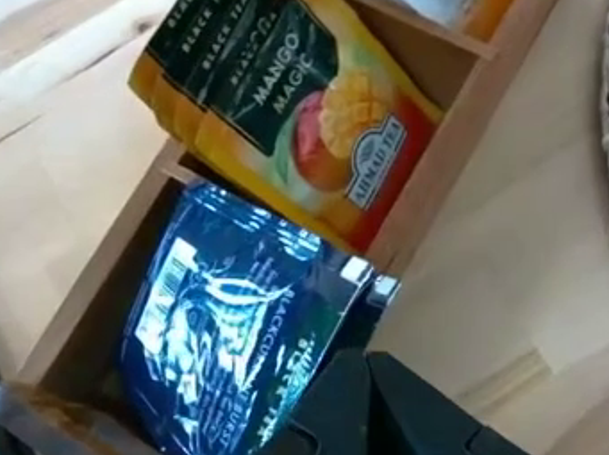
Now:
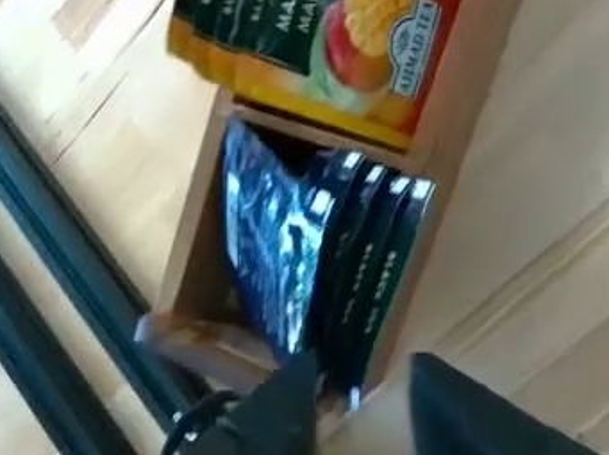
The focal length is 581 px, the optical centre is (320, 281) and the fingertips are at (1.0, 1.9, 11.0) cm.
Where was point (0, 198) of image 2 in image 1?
out of view
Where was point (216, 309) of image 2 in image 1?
[91, 394]
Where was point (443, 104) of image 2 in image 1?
[407, 222]
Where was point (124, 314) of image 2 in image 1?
out of view
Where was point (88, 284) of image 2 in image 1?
out of view
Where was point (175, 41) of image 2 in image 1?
[139, 80]
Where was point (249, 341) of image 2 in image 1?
[128, 439]
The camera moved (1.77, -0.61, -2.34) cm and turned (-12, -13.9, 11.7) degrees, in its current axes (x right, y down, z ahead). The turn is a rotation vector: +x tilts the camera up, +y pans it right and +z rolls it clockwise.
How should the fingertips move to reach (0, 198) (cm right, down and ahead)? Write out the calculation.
In image 1: out of view, so can't triangulate
Estimated depth ≈ 27.2 cm
Right of the camera = (x − centre x) × depth / focal length = (0 − 320) × 27.2 / 581 = -15.0 cm
Down from the camera = (y − centre y) × depth / focal length = (198 − 281) × 27.2 / 581 = -3.9 cm
From the fingertips = (right, down, depth) − fingertips = (-15.0, -3.9, 27.2) − (1.0, 1.9, 11.0) = (-16.0, -5.8, 16.2) cm
Between the fingers? no
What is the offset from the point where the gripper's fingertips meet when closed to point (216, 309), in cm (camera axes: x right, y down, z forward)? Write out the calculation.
In image 1: (91, 394)
Lens distortion: small
With the camera's turn undone = (91, 394) rotated by (12, 13.9, -11.7) degrees = (258, 295)
Shift in x = 258 − 216 = 42 px
Pixels from centre = 258 − 320 = -62 px
Depth = (focal length × move right − pixels from centre × move ahead) / shift = (581 × 1.77 − (-62) × (-2.34)) / 42 = (1028.37 − 145.08) / 42 = 883.29 / 42 = 21.0 cm
Right of the camera = (x − centre x) × depth / focal length = (216 − 320) × 21.0 / 581 = -3.8 cm
Down from the camera = (y − centre y) × depth / focal length = (309 − 281) × 21.0 / 581 = 1.0 cm
From the fingertips = (right, down, depth) − fingertips = (-3.8, 1.0, 21.0) − (1.0, 1.9, 11.0) = (-4.8, -0.9, 10.0) cm
Between the fingers? no
